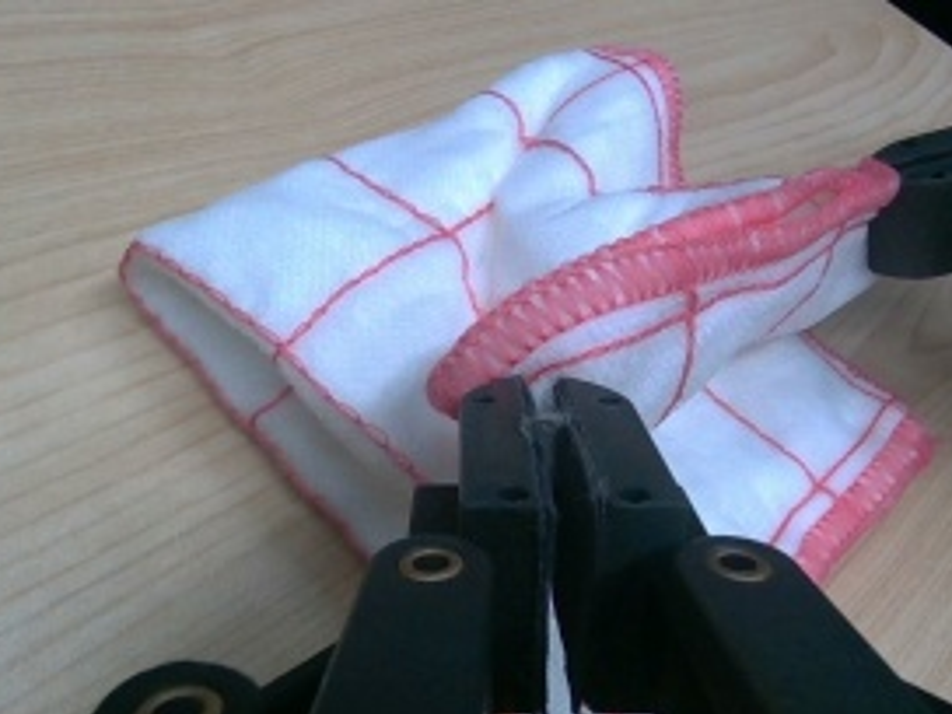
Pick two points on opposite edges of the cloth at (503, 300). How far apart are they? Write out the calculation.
Real size: about 14.5 cm
Opposite edges: (123, 280), (822, 318)
Size in pixels = sqrt((822 - 123)^2 + (318 - 280)^2) = 700 px
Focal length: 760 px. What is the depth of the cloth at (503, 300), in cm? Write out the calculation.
Distance from the camera = focal length * real size / size in pixels = 760 * 14.5 / 700 = 15.7 cm
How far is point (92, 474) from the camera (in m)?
0.131
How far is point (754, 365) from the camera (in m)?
0.189
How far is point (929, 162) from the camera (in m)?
0.156
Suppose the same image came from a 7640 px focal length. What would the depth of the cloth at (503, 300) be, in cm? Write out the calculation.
Distance from the camera = focal length * real size / size in pixels = 7640 * 14.5 / 700 = 158.3 cm
